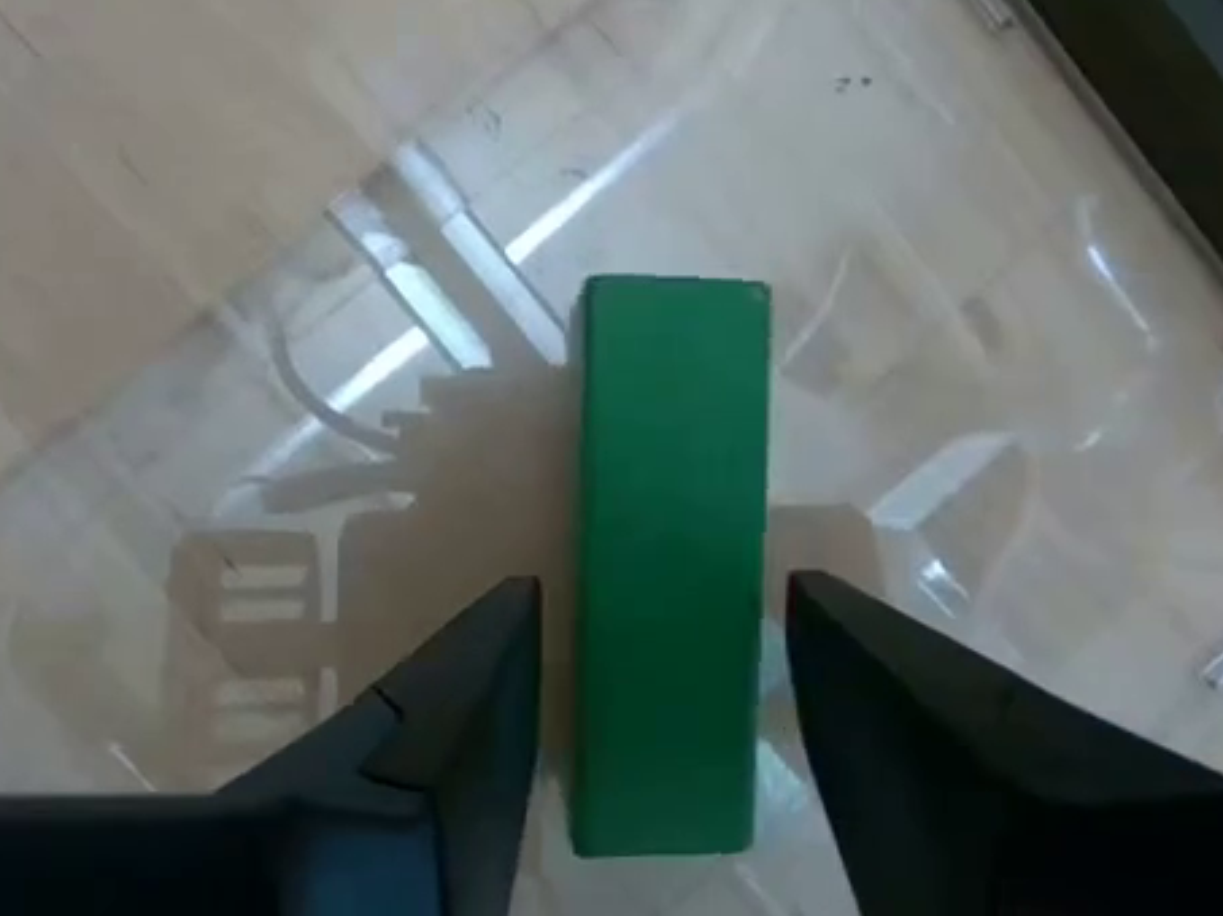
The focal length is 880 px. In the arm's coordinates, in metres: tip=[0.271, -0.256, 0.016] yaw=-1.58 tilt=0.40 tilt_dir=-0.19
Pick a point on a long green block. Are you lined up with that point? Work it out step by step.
Long green block: at (670, 514)
Where the gripper would land: (662, 608)
Gap right in the picture ≈ 0.001 m
Gap up in the picture ≈ 0.012 m
Picture right, in the arm's axes = (cos(yaw), sin(yaw)) = (cos(-1.58), sin(-1.58)) = (-0.009, -1.000)
Picture up, in the arm's axes = (-sin(yaw), cos(yaw)) = (1.000, -0.009)
Move = gap right · picture right + gap up · picture up = 0.001 · (-0.009, -1.000) + 0.012 · (1.000, -0.009) = (0.012, -0.001) m
Goal = tip + move = (0.271, -0.256) + (0.012, -0.001) = (0.283, -0.257) m
Length of the move = √(0.012² + (-0.001)²) = 0.012 m
Lined up (within 0.02 m)? 0.012 < 0.02, so yes
